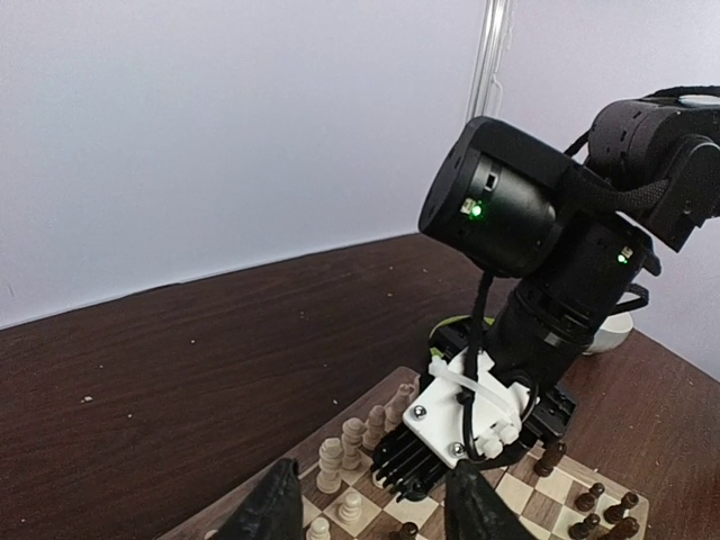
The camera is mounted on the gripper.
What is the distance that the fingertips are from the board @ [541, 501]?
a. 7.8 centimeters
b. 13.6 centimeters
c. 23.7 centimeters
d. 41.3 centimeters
c

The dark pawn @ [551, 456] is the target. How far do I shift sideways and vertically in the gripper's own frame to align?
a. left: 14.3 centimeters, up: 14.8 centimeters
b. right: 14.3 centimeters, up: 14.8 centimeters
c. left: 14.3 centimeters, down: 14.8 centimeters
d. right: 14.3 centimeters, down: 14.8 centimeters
d

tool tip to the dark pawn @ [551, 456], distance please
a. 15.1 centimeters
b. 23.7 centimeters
b

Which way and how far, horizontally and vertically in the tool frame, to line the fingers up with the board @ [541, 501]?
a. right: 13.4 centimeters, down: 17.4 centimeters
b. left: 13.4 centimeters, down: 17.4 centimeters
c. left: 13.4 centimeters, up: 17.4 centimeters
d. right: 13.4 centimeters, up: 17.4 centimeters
a

